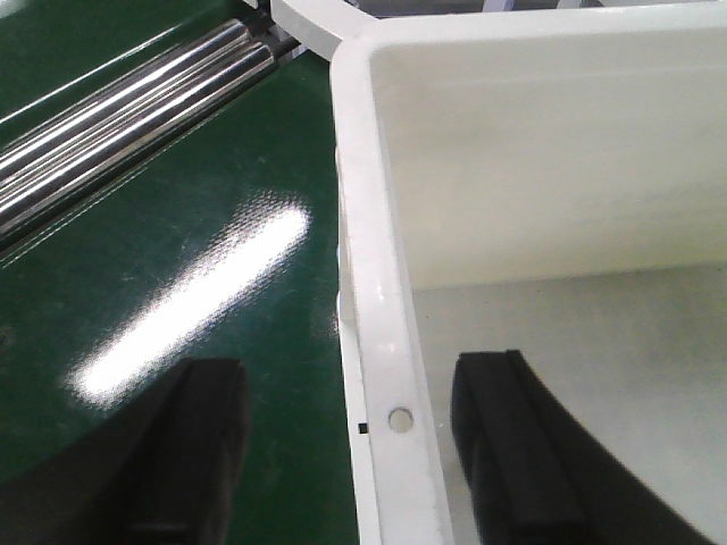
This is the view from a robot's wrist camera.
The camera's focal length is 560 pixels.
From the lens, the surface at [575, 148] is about 10.6 inches away.
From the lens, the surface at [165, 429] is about 3.5 inches away.
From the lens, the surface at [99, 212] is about 17.1 inches away.
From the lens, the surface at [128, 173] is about 17.8 inches away.
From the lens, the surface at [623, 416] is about 13.7 inches away.
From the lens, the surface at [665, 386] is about 14.1 inches away.
